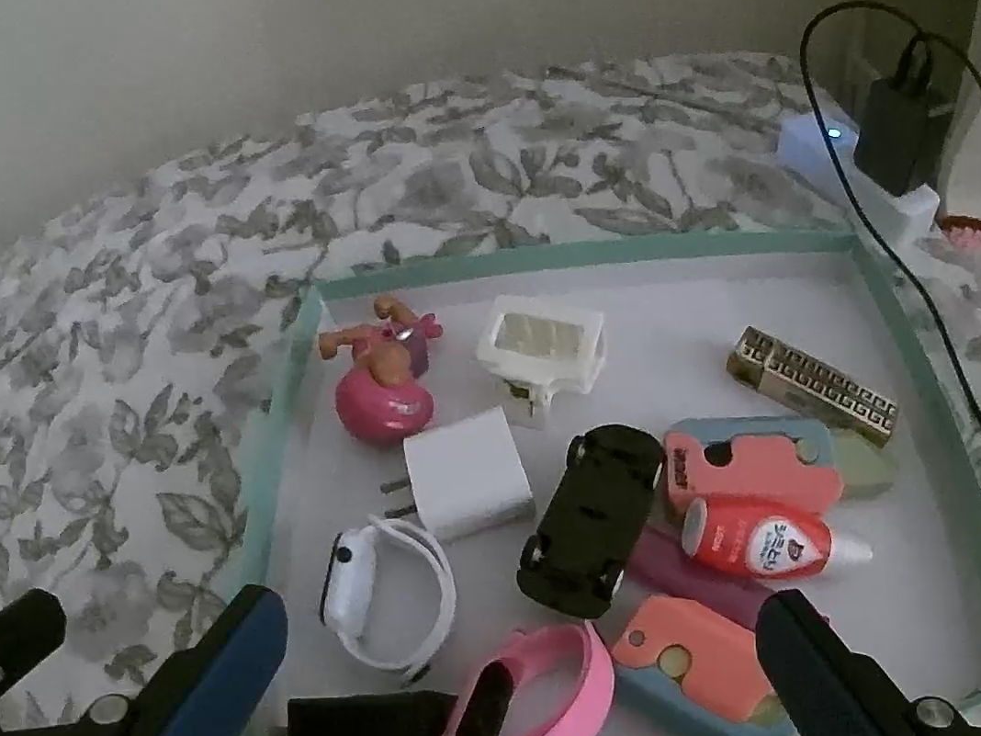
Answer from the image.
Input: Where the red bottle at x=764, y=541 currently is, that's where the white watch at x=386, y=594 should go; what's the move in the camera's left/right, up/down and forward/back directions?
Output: 13.7 centimetres right, 2.9 centimetres up, 4.2 centimetres back
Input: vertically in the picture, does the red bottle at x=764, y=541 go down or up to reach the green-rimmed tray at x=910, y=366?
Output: up
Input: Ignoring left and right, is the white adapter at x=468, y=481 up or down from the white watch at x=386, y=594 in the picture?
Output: up
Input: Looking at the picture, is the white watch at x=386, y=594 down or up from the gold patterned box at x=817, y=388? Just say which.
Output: down
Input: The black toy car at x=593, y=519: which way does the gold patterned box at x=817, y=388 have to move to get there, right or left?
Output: left
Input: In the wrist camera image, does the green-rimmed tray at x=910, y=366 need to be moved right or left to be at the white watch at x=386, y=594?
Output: left
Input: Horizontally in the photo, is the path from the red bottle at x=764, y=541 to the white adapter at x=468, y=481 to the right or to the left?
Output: left
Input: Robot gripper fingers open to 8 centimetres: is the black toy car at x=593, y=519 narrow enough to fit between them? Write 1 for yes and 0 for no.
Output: 1
